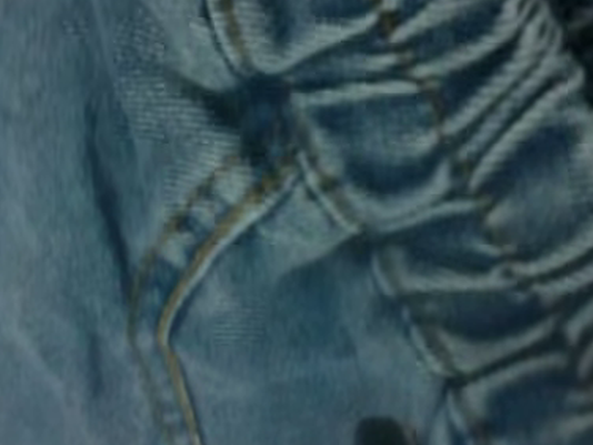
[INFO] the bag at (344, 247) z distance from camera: not in view
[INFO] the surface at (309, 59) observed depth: 13.8 cm
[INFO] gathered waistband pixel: (502, 237)
